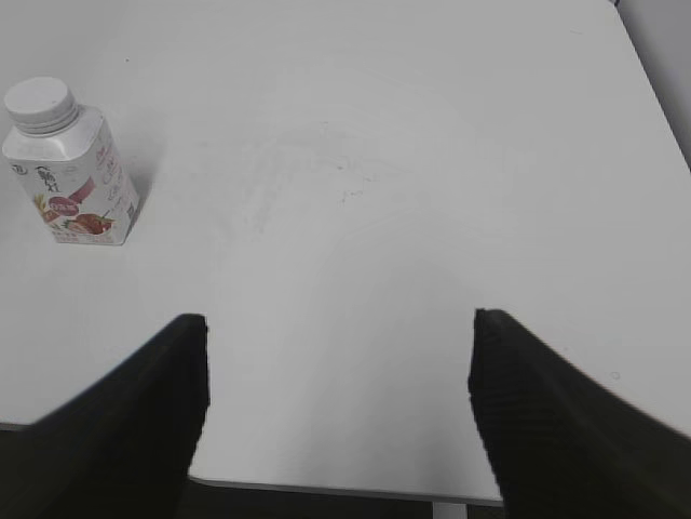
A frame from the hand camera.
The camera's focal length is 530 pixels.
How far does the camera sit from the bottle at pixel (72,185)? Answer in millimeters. 362 mm
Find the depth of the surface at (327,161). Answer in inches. 18.9 in
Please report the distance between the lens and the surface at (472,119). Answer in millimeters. 518 mm
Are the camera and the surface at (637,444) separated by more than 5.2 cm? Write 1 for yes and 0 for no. 1
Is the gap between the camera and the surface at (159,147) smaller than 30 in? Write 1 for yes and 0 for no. 1
